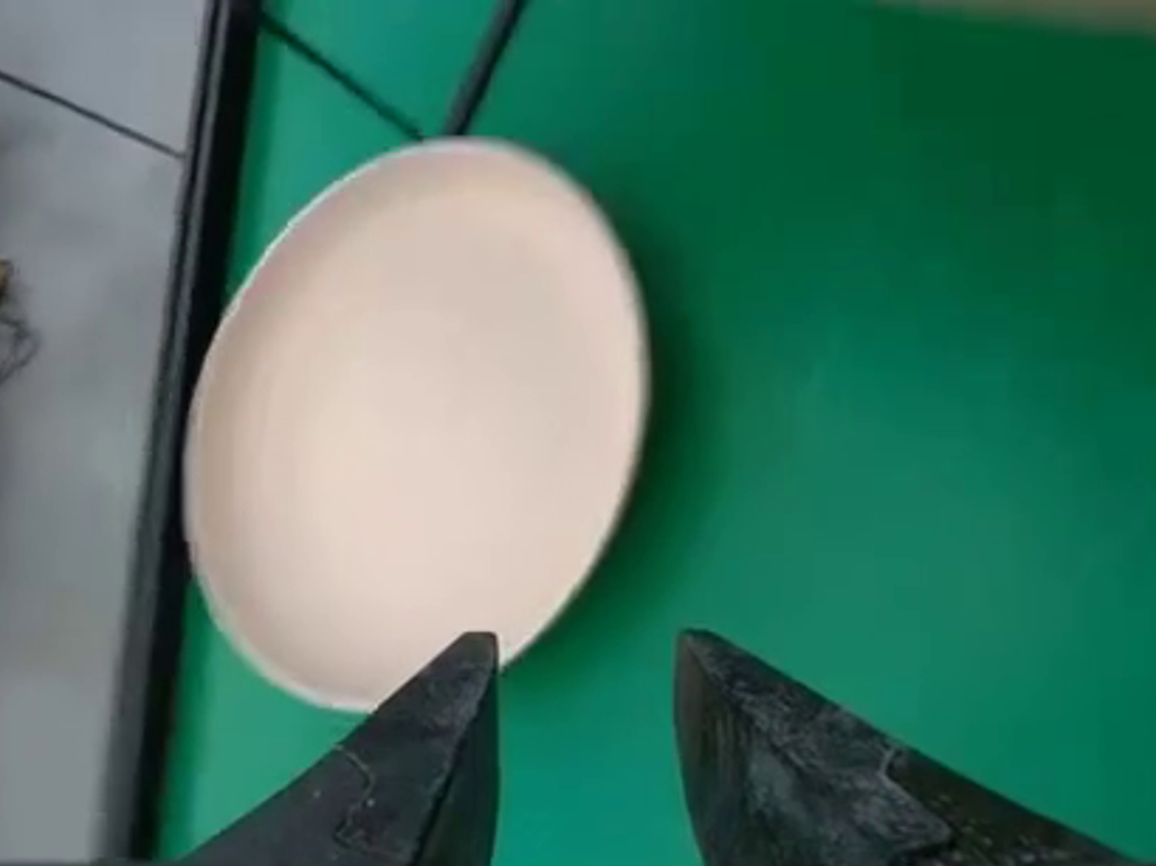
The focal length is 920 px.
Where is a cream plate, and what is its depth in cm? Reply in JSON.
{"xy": [415, 424], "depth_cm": 33.7}
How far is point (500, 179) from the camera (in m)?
0.31
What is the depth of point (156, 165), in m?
2.00
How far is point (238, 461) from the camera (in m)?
0.38
